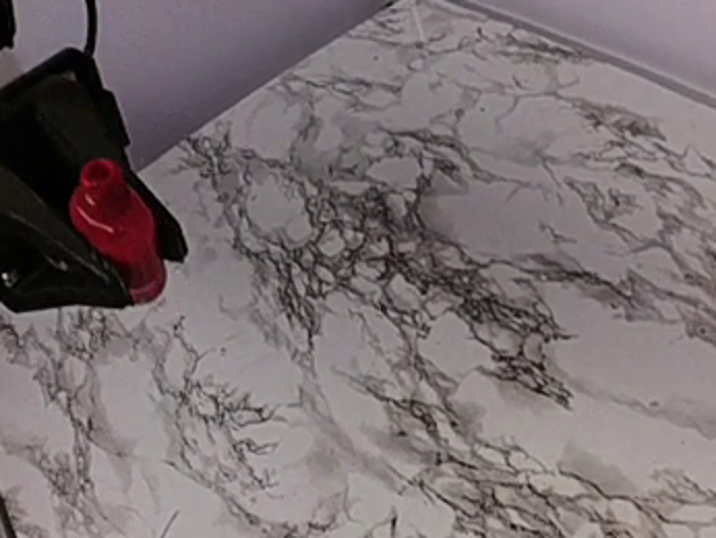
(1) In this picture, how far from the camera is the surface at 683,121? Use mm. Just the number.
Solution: 591
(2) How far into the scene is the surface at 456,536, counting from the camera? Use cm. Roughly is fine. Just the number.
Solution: 42
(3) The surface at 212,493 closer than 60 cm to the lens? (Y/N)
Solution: Y
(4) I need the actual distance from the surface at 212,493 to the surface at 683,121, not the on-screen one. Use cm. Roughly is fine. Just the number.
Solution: 51
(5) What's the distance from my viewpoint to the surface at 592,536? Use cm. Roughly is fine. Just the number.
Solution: 39
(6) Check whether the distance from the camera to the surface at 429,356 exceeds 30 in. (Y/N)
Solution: N
